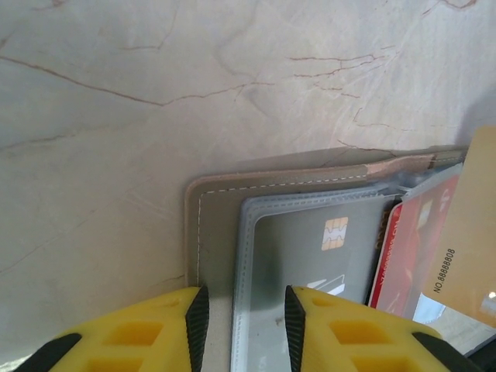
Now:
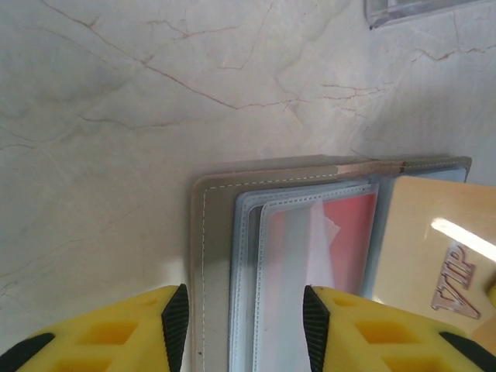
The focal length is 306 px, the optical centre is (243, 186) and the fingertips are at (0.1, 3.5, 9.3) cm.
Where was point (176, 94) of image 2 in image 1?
[60, 94]
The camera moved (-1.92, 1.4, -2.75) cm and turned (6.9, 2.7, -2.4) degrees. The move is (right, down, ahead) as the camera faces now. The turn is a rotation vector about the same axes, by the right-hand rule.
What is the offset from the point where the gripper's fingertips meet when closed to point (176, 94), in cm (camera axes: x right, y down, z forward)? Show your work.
Match in image 1: (60, 94)
Lens distortion: small
Corrected for the turn = (60, 94) rotated by (-6.9, -2.7, 2.4) degrees = (49, 123)
Shift in x = 49 - 176 = -127 px
Pixels from centre = 49 - 243 = -194 px
Depth = (focal length * move right - pixels from centre * move ahead) / shift = (306 * (-1.92) - (-194) * (-2.75)) / (-127) = (-587.52 - 533.5) / (-127) = -1121.02 / (-127) = 8.8 cm
Right of the camera = (x - centre x) * depth / focal length = (176 - 243) * 8.8 / 306 = -1.9 cm
Down from the camera = (y - centre y) * depth / focal length = (94 - 186) * 8.8 / 306 = -2.6 cm
From the fingertips = (right, down, depth) - fingertips = (-1.9, -2.6, 8.8) - (0.1, 3.5, 9.3) = (-2.0, -6.1, -0.5) cm
Between the fingers? no
